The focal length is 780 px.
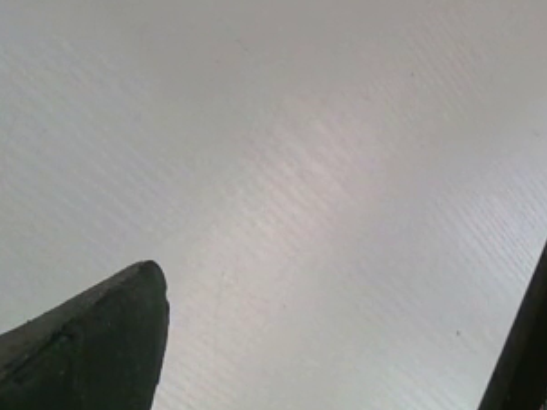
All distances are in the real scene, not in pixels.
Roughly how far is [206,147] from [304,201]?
0.046m

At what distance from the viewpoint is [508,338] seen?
0.370 meters

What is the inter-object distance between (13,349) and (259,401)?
18.7cm

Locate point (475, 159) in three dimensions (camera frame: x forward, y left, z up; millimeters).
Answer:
(364, -97, 22)

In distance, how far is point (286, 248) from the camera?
0.296 m

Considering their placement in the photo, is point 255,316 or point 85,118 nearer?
point 85,118

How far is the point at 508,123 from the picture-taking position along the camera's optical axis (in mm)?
381

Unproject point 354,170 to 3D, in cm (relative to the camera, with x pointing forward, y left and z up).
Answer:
(31.9, -3.4, 1.4)

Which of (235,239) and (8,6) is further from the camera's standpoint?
(235,239)

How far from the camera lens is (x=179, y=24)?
0.277 meters

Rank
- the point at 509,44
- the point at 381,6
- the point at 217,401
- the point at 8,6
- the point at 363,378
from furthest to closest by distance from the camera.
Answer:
the point at 509,44 → the point at 381,6 → the point at 363,378 → the point at 217,401 → the point at 8,6

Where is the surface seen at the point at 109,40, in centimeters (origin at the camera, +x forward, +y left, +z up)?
(26.3, 5.2, 5.3)

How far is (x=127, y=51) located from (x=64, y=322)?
0.538 ft

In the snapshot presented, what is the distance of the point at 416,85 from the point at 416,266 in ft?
0.264

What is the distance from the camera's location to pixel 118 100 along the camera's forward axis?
0.263m

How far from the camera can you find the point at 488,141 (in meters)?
0.370

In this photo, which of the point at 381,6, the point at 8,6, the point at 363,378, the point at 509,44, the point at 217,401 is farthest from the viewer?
the point at 509,44

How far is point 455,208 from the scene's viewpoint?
0.352 metres

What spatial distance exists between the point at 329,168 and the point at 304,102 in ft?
0.092

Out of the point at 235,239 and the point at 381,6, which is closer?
the point at 235,239

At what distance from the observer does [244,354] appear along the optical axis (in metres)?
0.282

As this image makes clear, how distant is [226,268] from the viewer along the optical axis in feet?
0.921

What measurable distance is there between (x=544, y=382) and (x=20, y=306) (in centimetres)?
25.8
